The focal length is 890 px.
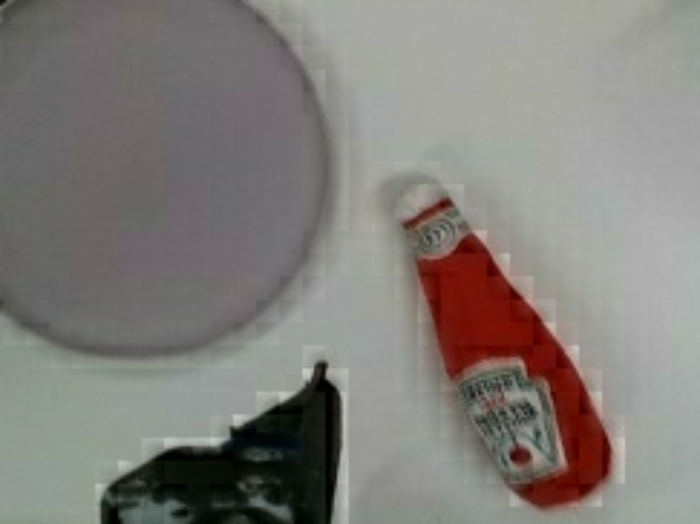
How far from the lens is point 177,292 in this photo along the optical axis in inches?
19.84

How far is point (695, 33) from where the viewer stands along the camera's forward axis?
0.53m

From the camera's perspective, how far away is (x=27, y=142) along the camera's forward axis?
49.2 cm

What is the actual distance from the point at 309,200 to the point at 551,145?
15.1 centimetres

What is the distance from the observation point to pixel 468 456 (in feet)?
1.75

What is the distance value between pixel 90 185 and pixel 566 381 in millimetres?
288

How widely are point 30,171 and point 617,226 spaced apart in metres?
0.34

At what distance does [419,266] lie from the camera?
518 millimetres

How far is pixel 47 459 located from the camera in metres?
0.53

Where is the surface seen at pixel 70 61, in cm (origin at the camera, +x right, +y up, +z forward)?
(-15.3, 11.0, 49.0)

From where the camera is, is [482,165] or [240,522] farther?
[482,165]

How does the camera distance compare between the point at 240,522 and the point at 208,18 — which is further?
the point at 208,18

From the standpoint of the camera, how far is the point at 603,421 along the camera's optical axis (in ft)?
1.77

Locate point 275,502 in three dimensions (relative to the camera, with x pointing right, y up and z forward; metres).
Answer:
(-0.009, -0.029, 0.108)

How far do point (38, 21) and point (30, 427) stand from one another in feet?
0.76

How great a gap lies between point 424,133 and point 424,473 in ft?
0.67

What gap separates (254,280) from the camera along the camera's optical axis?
1.662 ft

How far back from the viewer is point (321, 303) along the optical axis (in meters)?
0.53

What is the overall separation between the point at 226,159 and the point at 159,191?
0.134 ft

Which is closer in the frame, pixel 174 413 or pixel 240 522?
pixel 240 522

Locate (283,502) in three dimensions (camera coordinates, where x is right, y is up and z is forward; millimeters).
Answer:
(-8, -29, 109)
